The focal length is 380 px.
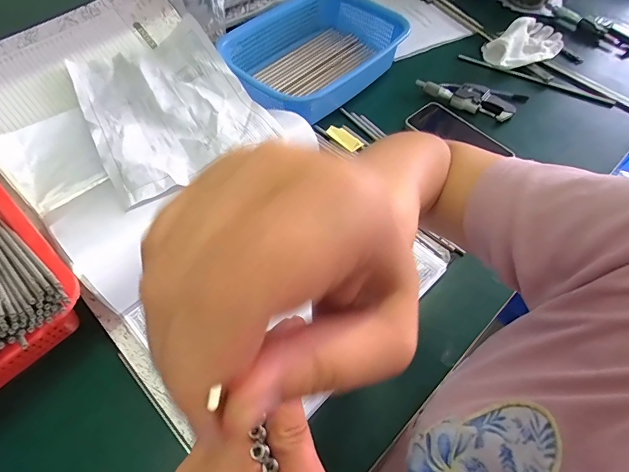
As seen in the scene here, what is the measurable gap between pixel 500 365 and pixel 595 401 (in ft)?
0.206

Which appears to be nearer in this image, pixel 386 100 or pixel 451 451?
pixel 451 451

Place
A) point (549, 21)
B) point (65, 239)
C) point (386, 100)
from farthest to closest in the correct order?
point (549, 21) → point (386, 100) → point (65, 239)

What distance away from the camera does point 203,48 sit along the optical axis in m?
0.554

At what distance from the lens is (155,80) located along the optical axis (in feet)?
1.732

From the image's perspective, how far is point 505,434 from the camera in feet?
0.714

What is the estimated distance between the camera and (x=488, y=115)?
0.589 metres

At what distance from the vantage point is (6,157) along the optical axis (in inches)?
17.98

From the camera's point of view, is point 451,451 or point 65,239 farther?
point 65,239

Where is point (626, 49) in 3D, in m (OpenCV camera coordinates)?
(0.549, -0.327, 0.676)

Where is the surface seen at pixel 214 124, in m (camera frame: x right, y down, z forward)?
(-0.122, -0.136, 0.469)

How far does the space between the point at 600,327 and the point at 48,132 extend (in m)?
0.587

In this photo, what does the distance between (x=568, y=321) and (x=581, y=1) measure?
0.790 meters

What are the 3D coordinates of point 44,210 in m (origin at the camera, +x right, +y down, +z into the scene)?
(-0.327, -0.031, 0.466)

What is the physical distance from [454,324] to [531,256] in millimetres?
195

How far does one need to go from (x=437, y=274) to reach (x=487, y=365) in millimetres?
184

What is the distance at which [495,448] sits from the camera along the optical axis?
218mm

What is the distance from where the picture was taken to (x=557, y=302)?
228 mm

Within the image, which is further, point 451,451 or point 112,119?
point 112,119

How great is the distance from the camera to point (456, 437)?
9.51 inches

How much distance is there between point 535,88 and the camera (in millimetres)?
624

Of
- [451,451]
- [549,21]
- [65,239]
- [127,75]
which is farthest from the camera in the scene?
[549,21]

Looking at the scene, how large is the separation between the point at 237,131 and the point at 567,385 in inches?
15.47
